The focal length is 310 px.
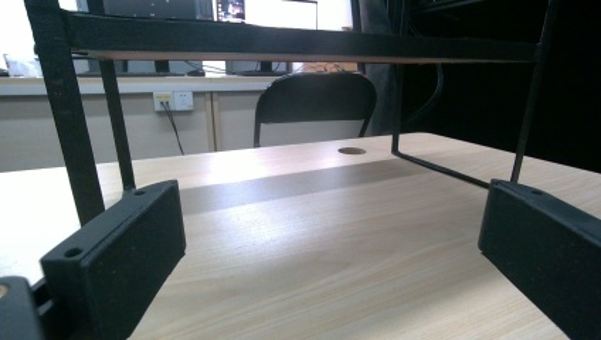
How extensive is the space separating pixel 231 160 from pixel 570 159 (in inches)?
43.46

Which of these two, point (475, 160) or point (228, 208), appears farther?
point (475, 160)

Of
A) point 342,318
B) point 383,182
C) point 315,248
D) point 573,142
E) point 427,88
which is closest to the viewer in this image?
point 342,318

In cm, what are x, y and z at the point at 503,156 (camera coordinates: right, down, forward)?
(31.6, -2.2, 47.6)

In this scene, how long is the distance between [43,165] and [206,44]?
1539 millimetres

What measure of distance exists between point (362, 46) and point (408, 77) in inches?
64.80

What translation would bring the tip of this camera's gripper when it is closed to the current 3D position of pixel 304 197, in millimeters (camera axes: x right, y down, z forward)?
(-6, 21, 209)

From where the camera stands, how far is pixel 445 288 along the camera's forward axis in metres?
0.185

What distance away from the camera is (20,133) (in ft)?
4.019

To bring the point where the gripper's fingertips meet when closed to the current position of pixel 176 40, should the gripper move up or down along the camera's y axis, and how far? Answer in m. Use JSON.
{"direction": "up", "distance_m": 0.067}

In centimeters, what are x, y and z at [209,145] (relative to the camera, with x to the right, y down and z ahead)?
(-47.0, -13.1, 158.7)

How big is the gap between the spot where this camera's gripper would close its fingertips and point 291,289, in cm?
9.5

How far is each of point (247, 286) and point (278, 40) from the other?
0.472 feet

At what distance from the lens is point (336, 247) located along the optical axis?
0.229 m

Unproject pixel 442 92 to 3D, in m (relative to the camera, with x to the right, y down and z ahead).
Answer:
(0.684, -0.375, 1.476)

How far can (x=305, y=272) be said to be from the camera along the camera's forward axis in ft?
0.654

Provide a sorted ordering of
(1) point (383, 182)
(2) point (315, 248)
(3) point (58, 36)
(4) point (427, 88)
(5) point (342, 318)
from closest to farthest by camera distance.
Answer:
(3) point (58, 36), (5) point (342, 318), (2) point (315, 248), (1) point (383, 182), (4) point (427, 88)

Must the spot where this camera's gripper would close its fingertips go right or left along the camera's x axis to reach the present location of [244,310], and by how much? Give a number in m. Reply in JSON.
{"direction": "left", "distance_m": 0.040}

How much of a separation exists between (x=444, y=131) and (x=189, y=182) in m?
1.425

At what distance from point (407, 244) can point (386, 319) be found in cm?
8.3

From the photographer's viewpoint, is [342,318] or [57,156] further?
[57,156]

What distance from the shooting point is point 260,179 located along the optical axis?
37.8 centimetres

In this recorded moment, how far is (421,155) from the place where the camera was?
479 millimetres

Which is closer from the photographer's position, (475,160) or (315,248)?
(315,248)

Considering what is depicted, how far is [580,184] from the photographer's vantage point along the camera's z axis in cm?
38.4

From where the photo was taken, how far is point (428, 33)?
1.383 m

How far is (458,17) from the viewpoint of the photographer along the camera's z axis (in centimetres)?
122.4
